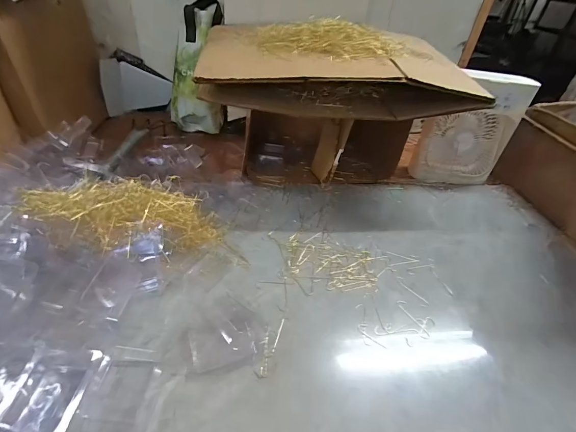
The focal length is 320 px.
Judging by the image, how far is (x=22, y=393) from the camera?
338mm

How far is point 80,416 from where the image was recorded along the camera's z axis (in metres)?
0.332

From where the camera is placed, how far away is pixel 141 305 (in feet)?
1.442

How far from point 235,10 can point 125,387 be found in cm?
80.6

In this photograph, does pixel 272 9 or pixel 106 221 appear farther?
pixel 272 9

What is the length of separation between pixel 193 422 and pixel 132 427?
6.2 centimetres

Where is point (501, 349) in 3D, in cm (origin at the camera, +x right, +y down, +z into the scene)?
(29.8, 18.7, 44.5)

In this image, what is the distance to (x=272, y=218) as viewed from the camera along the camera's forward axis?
0.617m

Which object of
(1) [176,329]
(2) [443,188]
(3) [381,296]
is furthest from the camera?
(2) [443,188]

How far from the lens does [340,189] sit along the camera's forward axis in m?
0.732

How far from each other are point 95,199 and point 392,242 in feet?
1.604

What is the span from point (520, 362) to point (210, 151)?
78.2 cm

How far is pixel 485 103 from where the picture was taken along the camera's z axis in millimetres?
562

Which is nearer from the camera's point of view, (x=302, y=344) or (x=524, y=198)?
(x=302, y=344)

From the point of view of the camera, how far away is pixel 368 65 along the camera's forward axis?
1.765 ft

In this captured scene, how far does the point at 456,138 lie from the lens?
773 millimetres

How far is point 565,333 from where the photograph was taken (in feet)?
1.611

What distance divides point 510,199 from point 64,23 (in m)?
1.119

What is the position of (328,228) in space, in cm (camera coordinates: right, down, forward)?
(7.7, 2.4, 61.2)

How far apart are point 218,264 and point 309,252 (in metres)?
0.154

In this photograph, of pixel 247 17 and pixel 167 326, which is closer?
pixel 167 326

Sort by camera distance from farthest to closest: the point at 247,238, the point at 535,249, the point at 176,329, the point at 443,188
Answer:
the point at 443,188
the point at 535,249
the point at 247,238
the point at 176,329

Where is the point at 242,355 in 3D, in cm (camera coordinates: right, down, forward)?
(-5.7, 17.5, 40.0)
